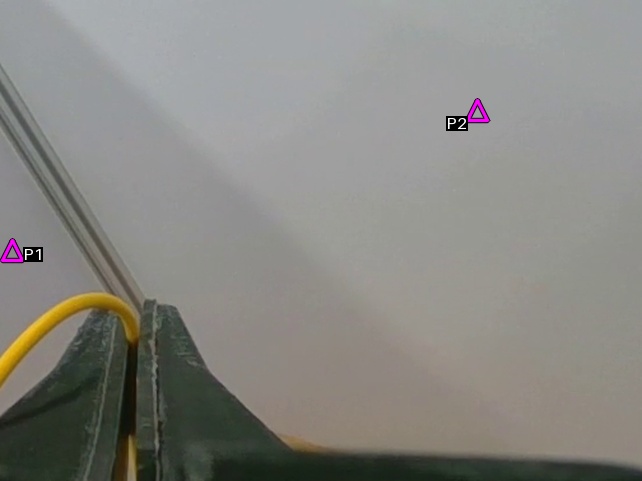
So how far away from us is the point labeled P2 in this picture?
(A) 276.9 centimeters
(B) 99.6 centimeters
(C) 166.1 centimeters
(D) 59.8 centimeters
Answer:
D
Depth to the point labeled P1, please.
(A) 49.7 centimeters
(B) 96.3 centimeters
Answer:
B
